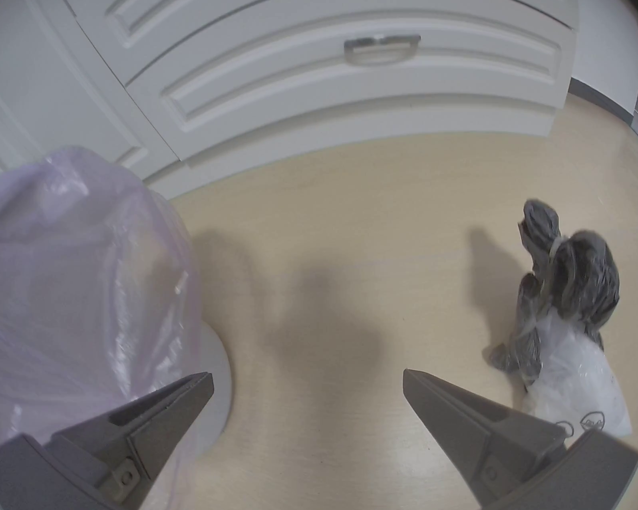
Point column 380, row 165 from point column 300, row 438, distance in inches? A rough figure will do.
15 inches
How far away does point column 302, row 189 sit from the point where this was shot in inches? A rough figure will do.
13 inches
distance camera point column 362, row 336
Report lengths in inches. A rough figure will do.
8 inches
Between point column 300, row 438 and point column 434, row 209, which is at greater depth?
point column 434, row 209
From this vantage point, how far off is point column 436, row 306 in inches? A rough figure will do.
8 inches
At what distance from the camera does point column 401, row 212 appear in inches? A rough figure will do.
10 inches
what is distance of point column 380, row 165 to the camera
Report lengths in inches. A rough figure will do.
13 inches
